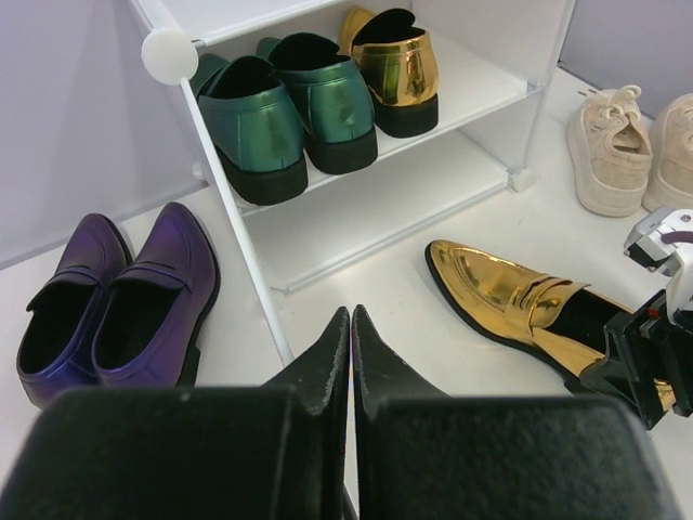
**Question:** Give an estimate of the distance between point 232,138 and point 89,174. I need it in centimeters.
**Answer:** About 34.3 cm apart.

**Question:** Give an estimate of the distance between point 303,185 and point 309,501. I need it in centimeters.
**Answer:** About 41.3 cm apart.

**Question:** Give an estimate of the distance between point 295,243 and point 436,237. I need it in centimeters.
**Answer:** About 19.8 cm apart.

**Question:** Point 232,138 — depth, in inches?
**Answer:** It's 15.9 in away.

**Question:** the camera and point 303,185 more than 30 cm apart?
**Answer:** yes

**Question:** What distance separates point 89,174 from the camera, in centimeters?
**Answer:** Around 61.5 cm.

